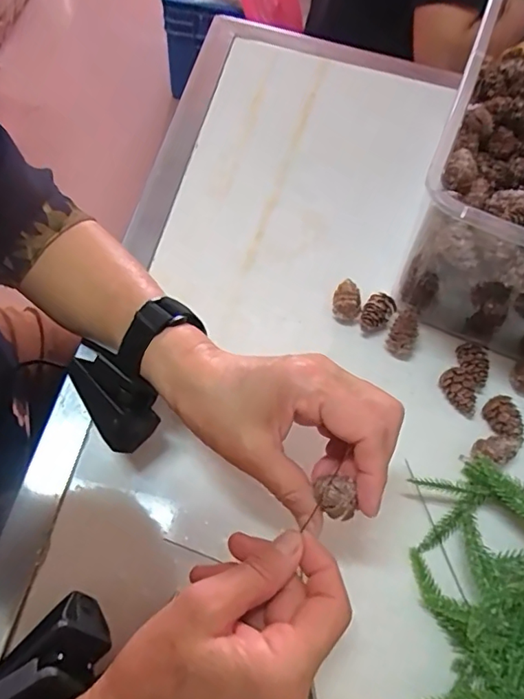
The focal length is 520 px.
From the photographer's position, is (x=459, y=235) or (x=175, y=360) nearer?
(x=175, y=360)

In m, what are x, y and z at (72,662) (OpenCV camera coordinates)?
(-0.091, 0.150, 0.251)

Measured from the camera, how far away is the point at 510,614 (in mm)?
311

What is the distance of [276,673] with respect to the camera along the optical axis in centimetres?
21.5

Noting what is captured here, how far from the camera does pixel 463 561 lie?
35.2 cm

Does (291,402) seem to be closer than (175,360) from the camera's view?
Yes

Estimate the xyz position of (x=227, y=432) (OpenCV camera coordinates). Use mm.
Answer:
(-18, 44, 278)

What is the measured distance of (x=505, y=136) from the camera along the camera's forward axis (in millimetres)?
421

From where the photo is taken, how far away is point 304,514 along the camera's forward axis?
0.910 feet

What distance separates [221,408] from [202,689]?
126 millimetres

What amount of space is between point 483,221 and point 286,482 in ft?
0.608

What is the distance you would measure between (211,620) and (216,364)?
0.130 meters

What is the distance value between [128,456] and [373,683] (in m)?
0.208

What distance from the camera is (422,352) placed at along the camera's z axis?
1.388ft

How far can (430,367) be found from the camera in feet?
1.356

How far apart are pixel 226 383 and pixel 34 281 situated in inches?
7.07

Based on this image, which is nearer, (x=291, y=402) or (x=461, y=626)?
(x=291, y=402)

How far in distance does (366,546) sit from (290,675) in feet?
0.473

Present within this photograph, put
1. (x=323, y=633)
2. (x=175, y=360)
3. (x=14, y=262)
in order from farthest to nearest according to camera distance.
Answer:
(x=14, y=262)
(x=175, y=360)
(x=323, y=633)

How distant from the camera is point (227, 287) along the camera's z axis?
425 mm

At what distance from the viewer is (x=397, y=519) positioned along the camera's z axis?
35.9cm

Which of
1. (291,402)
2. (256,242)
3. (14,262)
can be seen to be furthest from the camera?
(256,242)

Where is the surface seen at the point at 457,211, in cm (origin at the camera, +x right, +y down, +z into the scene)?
(11.1, -7.8, 29.8)
